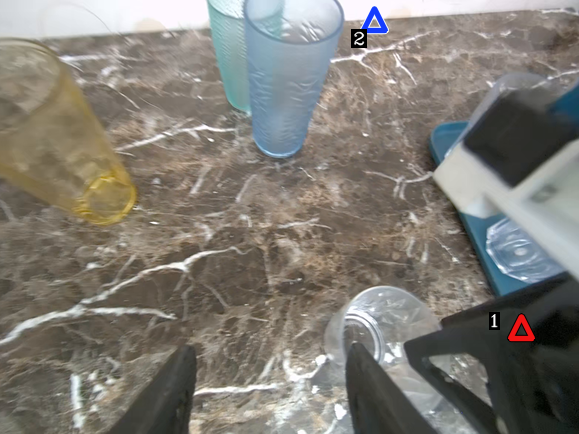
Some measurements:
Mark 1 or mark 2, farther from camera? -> mark 2
